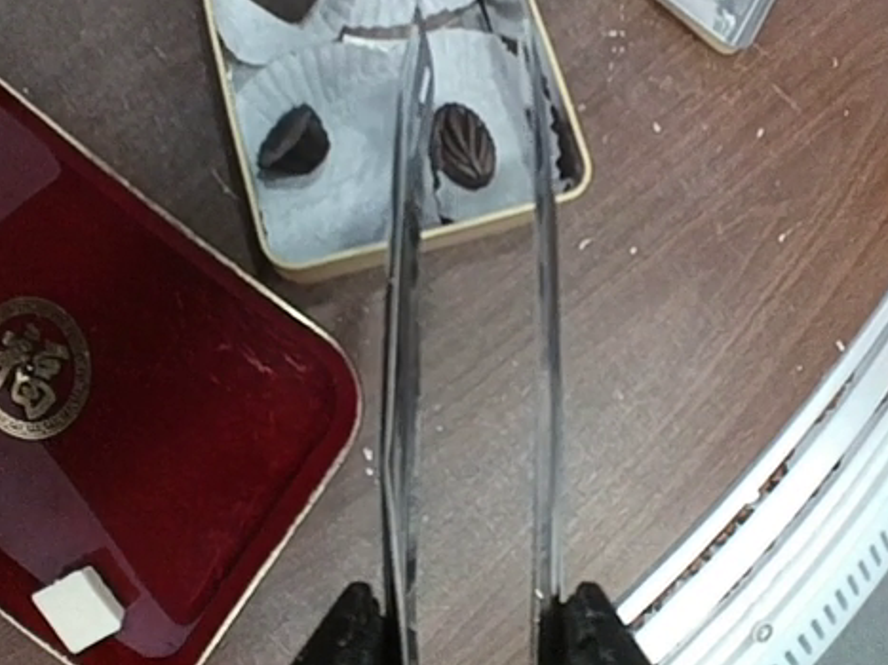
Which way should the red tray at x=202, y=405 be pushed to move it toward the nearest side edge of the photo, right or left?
Left
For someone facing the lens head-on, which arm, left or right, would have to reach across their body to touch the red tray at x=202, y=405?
Left
